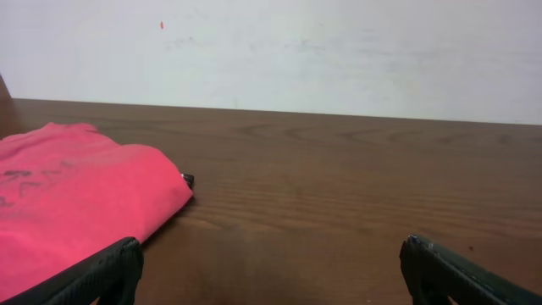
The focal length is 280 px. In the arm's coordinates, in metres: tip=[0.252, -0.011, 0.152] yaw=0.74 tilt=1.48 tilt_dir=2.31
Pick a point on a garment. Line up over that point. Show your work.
Garment: at (93, 191)
Where the gripper would land: below the image
Gap right in the image: about -0.165 m
Gap up in the image: about 0.140 m
Image right, in the arm's axes = (cos(yaw), sin(yaw)) = (cos(0.74), sin(0.74)) = (0.738, 0.674)
Image up, in the arm's axes = (-sin(yaw), cos(yaw)) = (-0.674, 0.738)
Move = gap right * image right + gap up * image up = -0.165 * (0.738, 0.674) + 0.140 * (-0.674, 0.738) = (-0.216, -0.008) m
Target = tip + move = (0.252, -0.011) + (-0.216, -0.008) = (0.036, -0.019) m
Distance to move = sqrt((-0.216)^2 + (-0.008)^2) = 0.216 m
Lined up already (within 0.02 m)? 0.216 >= 0.02, so no
